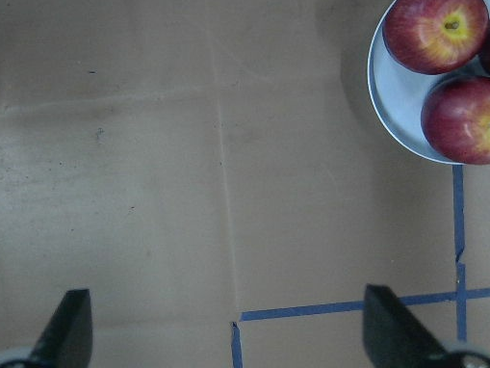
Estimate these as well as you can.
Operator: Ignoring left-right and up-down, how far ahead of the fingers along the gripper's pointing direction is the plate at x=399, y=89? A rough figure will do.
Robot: 11 in
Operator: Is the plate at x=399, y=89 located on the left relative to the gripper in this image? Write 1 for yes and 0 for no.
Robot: 0
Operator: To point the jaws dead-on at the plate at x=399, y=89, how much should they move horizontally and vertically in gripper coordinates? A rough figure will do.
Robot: 7 in right, 3 in up
